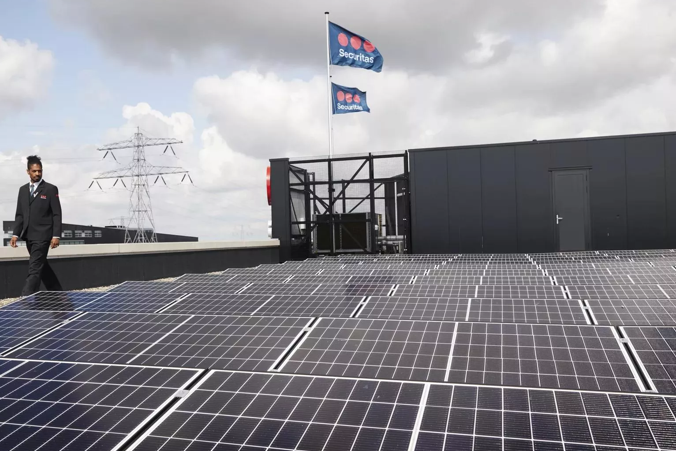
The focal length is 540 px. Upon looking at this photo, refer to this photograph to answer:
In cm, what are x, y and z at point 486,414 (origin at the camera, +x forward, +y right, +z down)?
(317, 87, 112)

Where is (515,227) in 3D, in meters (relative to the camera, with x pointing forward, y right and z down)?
(18.89, 6.20, 0.07)

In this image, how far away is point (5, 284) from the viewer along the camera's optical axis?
11268mm

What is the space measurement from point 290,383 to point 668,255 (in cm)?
1376

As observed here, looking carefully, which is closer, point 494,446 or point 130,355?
point 494,446

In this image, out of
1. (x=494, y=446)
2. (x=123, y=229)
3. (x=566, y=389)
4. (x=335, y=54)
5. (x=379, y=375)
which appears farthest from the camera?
(x=123, y=229)

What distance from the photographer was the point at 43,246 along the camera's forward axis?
30.1 ft

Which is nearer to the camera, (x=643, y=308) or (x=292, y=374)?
(x=292, y=374)

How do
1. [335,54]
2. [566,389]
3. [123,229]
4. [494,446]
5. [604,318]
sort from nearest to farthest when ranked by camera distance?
1. [494,446]
2. [566,389]
3. [604,318]
4. [335,54]
5. [123,229]

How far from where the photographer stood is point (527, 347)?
463cm

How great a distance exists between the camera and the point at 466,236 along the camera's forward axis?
19320 millimetres

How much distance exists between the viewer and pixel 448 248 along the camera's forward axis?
64.0 ft

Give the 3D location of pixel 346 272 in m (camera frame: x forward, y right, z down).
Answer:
(12.43, 0.20, 1.10)

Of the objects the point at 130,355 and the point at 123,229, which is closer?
the point at 130,355

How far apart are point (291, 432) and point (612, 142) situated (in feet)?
60.0

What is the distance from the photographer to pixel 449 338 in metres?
4.87

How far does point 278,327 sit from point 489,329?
2.07 metres

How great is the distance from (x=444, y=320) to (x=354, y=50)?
20.1 m

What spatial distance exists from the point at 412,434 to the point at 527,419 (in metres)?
0.70

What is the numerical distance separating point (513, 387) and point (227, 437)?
6.08 ft

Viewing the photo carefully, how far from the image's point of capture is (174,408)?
3.45m

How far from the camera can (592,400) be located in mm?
3289

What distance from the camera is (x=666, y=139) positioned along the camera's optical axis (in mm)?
17900
